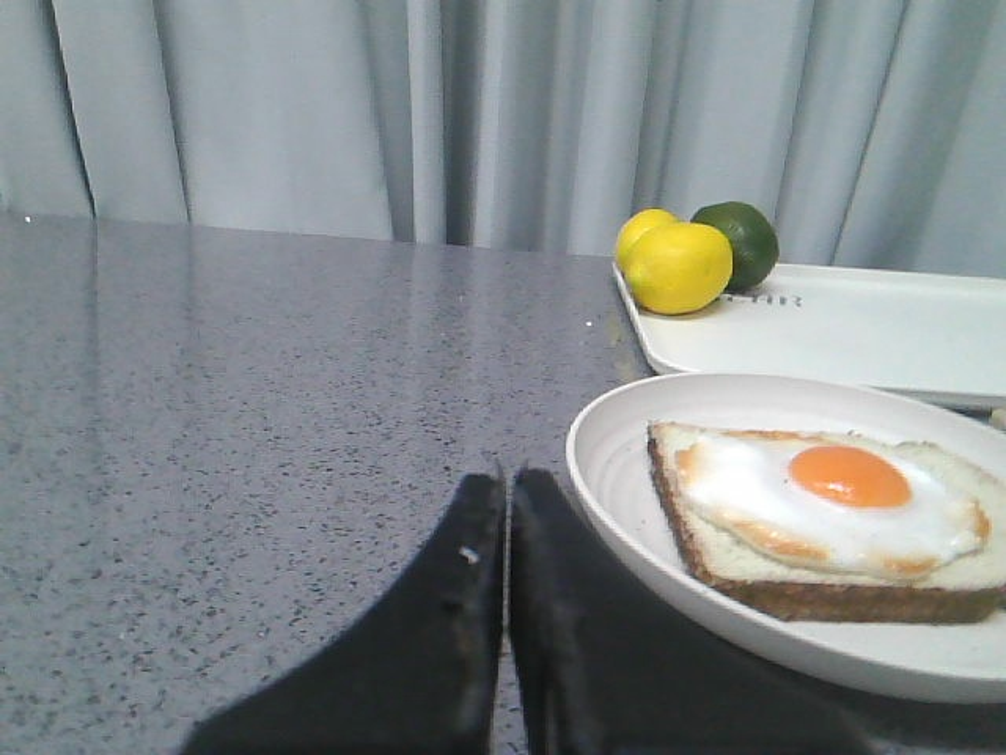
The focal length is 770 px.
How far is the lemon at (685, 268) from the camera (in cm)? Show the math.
True size ≈ 7.2 cm
Opposite edges: (626, 268), (731, 268)
Apparent size = 731 - 626 = 105 px
Distance = focal length * true size / apparent size = 770 * 7.2 / 105 = 52.8 cm
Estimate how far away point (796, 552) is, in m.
0.246
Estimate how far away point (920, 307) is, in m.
0.595
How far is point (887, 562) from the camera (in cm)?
24.5
